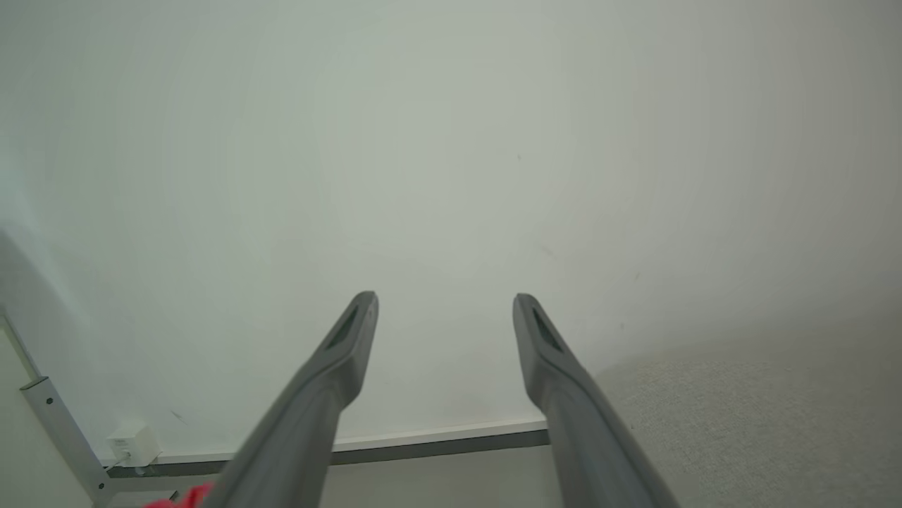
Q: Check whether the width of the small white box at (132, 443) is under 2 inches. Format: JSON
A: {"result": false}
Q: Camera distance of the small white box at (132, 443)? Report lengths in inches. A rough figure will do. Format: JSON
A: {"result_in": 31}
